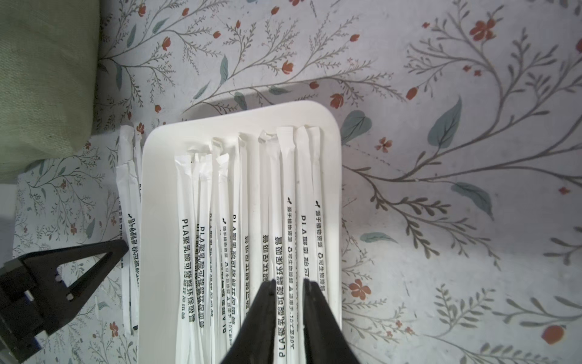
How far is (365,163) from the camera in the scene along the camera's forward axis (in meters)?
0.155

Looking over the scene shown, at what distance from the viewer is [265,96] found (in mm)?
192

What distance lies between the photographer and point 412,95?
14.5 centimetres

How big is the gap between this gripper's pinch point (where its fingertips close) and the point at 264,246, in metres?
0.089

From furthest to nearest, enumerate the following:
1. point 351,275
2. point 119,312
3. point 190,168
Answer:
point 119,312
point 190,168
point 351,275

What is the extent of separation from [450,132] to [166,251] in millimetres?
263

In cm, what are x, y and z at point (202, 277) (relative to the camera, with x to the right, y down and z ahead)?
(-8.5, 9.1, 20.1)

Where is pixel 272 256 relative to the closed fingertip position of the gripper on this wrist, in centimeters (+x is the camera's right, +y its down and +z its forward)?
(-1.4, 1.3, 8.4)

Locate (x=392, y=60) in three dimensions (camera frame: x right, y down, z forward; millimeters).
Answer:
(77, -81, 150)

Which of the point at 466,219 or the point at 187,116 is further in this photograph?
the point at 187,116

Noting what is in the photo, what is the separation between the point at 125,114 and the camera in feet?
0.919

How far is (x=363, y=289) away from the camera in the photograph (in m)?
0.153

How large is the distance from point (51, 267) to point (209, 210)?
0.147 meters

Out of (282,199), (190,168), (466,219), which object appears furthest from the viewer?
(190,168)

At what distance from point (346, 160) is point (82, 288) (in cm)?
27.2

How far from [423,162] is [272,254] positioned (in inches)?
5.34

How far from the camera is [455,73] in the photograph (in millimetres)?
135

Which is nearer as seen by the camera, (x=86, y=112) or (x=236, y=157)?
(x=236, y=157)

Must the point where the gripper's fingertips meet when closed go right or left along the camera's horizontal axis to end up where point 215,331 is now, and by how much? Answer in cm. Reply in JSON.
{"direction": "left", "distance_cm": 7.0}

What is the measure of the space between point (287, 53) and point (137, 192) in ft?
0.746

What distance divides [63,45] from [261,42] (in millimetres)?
224

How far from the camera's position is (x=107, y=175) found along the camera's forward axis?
11.51 inches

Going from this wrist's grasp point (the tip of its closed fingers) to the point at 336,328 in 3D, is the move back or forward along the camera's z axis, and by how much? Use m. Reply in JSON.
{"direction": "back", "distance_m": 0.028}

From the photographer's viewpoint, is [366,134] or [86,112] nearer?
[366,134]

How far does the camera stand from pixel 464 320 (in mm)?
129

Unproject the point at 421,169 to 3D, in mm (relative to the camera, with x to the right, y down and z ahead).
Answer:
(92, -6, 141)

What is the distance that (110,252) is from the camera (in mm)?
230
